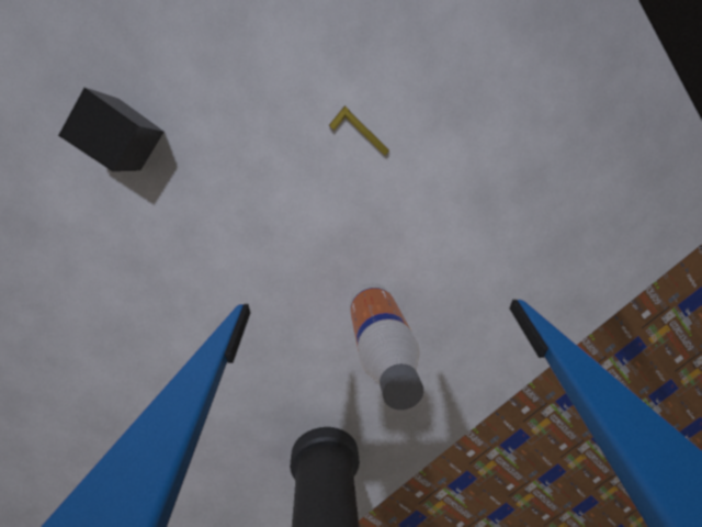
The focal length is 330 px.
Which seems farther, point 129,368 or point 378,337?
point 129,368

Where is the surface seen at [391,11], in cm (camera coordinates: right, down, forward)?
(3.6, -22.9, 29.5)

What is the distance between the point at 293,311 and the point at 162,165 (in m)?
0.198

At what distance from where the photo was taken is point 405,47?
305 millimetres

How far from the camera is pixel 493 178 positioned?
348 millimetres

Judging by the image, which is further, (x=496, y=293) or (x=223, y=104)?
(x=496, y=293)

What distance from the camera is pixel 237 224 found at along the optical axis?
33.8cm

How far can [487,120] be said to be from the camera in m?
0.330

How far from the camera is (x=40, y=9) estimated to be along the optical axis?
0.894 feet

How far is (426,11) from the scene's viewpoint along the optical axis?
0.976 ft

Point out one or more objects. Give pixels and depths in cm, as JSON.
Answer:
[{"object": "cube", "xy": [110, 132], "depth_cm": 26.3}, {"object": "bottle", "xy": [386, 346], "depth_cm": 25.5}, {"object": "hex key", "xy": [359, 126], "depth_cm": 31.5}]

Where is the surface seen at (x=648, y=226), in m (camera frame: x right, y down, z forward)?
(0.348, -0.043, 0.380)

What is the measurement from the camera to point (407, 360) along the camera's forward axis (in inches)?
9.71

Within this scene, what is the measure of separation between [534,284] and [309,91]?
33.0cm

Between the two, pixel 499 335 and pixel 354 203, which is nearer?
pixel 354 203

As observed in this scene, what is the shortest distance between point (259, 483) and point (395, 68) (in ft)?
1.731

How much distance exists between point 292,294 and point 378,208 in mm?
136

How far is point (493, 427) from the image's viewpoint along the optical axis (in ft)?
4.109
